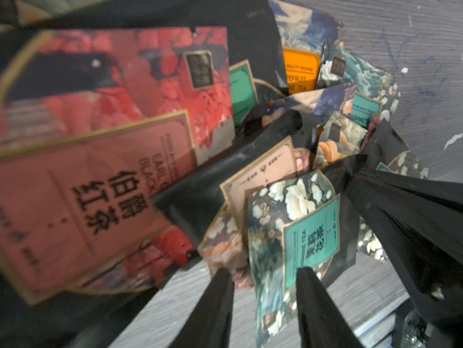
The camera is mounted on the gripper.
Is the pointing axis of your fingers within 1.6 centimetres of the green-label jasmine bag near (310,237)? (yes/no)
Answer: no
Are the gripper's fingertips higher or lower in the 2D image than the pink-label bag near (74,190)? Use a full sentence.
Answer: In the 2D image, the gripper's fingertips appear lower than the pink-label bag near (74,190).
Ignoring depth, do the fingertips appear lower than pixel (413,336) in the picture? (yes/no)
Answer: No.
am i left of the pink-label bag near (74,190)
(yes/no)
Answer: no
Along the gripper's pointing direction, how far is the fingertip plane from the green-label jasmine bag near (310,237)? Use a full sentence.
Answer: The approach-axis offset between the TCP and the green-label jasmine bag near (310,237) is 0.6 inches.
